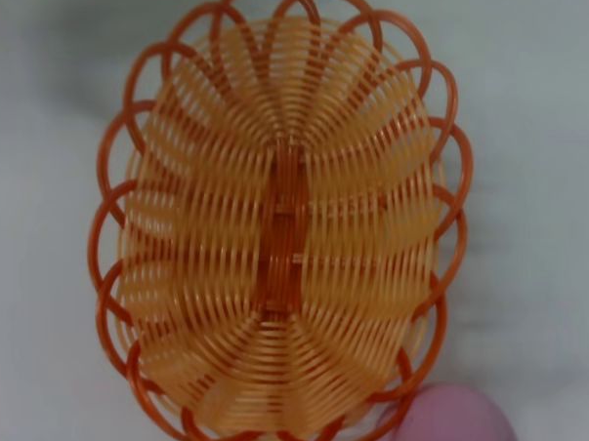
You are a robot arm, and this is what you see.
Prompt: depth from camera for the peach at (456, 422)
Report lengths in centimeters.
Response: About 18.4 centimeters

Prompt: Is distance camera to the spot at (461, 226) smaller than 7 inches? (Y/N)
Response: N

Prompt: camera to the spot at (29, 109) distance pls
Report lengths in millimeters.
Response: About 254 millimeters

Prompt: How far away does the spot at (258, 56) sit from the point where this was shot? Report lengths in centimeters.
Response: About 24.3 centimeters

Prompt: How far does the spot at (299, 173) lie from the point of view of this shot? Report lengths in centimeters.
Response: About 24.6 centimeters

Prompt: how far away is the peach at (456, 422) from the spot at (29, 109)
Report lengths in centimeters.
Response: About 20.7 centimeters

